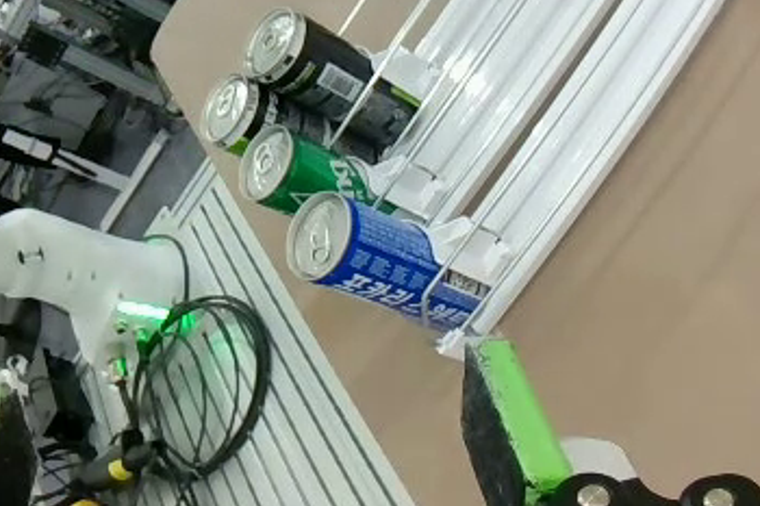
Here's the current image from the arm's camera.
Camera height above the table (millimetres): 421
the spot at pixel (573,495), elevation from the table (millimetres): 323
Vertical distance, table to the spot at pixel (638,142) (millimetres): 0
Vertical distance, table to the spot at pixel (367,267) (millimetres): 123
